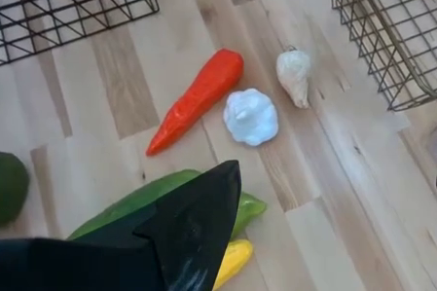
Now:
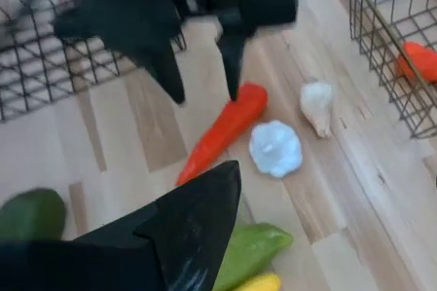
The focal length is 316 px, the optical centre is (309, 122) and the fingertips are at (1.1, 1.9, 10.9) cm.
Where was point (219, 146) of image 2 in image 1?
[193, 113]
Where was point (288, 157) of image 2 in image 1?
[263, 125]
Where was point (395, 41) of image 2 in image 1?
[377, 12]
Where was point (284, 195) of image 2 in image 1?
[259, 163]
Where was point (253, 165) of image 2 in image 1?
[228, 133]
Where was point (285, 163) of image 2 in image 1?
[260, 131]
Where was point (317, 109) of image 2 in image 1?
[294, 78]
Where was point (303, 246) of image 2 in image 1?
[276, 214]
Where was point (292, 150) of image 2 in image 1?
[268, 119]
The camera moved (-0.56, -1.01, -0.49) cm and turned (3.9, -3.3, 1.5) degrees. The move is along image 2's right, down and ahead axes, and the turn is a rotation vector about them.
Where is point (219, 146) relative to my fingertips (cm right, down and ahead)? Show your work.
Match in image 1: (193, 113)
Lens distortion: small
Without the rotation = (193, 113) rotated by (-3.9, 3.3, -1.5) degrees = (213, 137)
Disparity in y = 137 - 146 = -9 px, too small to triangulate
Depth by eye: about 35.1 cm
Right of the camera = (x - centre x) * depth / focal length = (219 - 309) * 35.1 / 316 = -10.0 cm
Down from the camera = (y - centre y) * depth / focal length = (146 - 122) * 35.1 / 316 = 2.7 cm
Offset = (right, down, depth) - fingertips = (-10.0, 2.7, 35.1) - (1.1, 1.9, 10.9) = (-11.1, 0.8, 24.2) cm
Is that point where the fingertips would close? no
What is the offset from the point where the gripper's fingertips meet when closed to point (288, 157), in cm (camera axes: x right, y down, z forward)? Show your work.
Match in image 1: (263, 125)
Lens distortion: small, but the point shifts too little to triangulate reliably
Depth by eye: about 33.4 cm
Right of the camera = (x - centre x) * depth / focal length = (288 - 309) * 33.4 / 316 = -2.2 cm
Down from the camera = (y - centre y) * depth / focal length = (157 - 122) * 33.4 / 316 = 3.7 cm
Offset = (right, down, depth) - fingertips = (-2.2, 3.7, 33.4) - (1.1, 1.9, 10.9) = (-3.3, 1.8, 22.5) cm
Is that point where the fingertips would close? no
